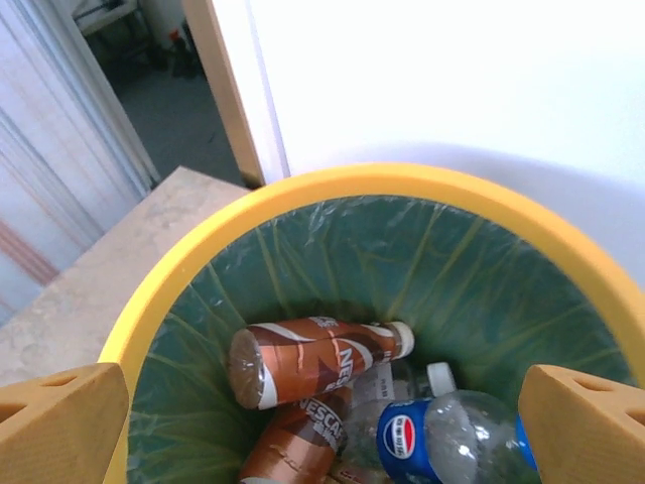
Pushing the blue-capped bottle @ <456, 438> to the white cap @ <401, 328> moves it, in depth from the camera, farther
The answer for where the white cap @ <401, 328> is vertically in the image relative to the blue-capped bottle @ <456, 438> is up.
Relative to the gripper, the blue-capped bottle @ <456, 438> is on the right.
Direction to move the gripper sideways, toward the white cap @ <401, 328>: right.
